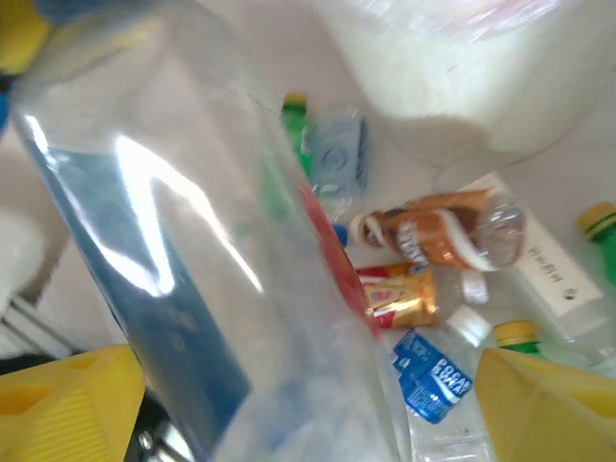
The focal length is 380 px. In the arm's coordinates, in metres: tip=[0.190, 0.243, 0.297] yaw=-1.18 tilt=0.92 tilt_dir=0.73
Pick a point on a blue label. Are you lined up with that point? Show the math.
Blue label: pixel (433, 384)
Going straight down, the gripper lands at: (428, 379)
Error right in the picture ≈ 0.004 m
Error up in the picture ≈ -0.004 m
Picture right, in the arm's axes = (cos(yaw), sin(yaw)) = (cos(-1.18), sin(-1.18)) = (0.381, -0.925)
Picture up, in the arm's axes = (-sin(yaw), cos(yaw)) = (0.925, 0.381)
Move = error right × picture right + error up × picture up = 0.004 × (0.381, -0.925) + (-0.004) × (0.925, 0.381) = (-0.002, -0.005) m
New position = tip + move = (0.190, 0.243) + (-0.002, -0.005) = (0.188, 0.238) m
Length of the move = √((-0.002)² + (-0.005)²) = 0.005 m
Lined up (within 0.02 m)? 0.005 < 0.02, so yes
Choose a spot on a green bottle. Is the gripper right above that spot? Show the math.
Green bottle: pixel (295, 120)
Going straight down, the gripper lands at: (428, 379)
Error right in the picture ≈ -0.119 m
Error up in the picture ≈ 0.281 m
Picture right, in the arm's axes = (cos(yaw), sin(yaw)) = (cos(-1.18), sin(-1.18)) = (0.381, -0.925)
Picture up, in the arm's axes = (-sin(yaw), cos(yaw)) = (0.925, 0.381)
Move = error right × picture right + error up × picture up = -0.119 × (0.381, -0.925) + 0.281 × (0.925, 0.381) = (0.215, 0.217) m
New position = tip + move = (0.190, 0.243) + (0.215, 0.217) = (0.405, 0.460) m
Length of the move = √(0.215² + 0.217²) = 0.305 m
Lined up (within 0.02 m)? 0.305 ≥ 0.02, so no
